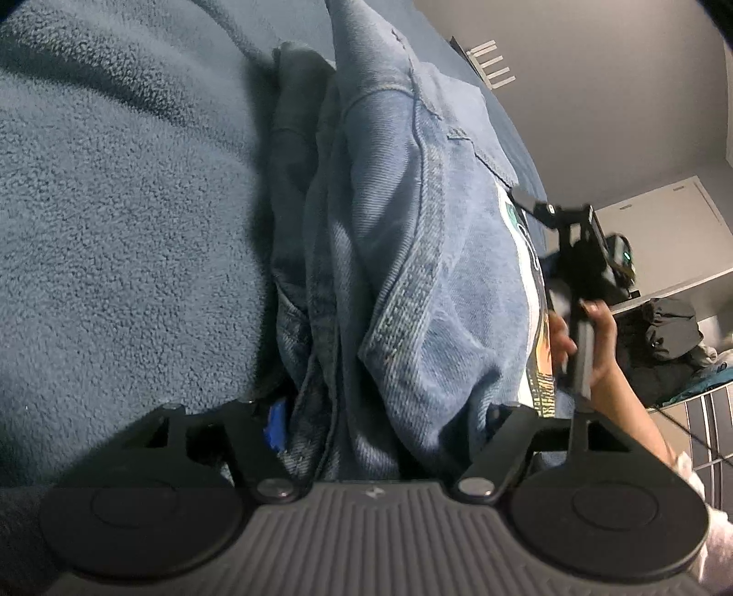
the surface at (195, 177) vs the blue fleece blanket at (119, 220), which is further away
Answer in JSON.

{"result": "surface at (195, 177)"}

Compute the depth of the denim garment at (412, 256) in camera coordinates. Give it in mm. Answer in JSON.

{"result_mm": 107}

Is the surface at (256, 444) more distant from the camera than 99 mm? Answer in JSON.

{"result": false}

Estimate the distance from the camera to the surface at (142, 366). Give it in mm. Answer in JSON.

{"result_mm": 90}

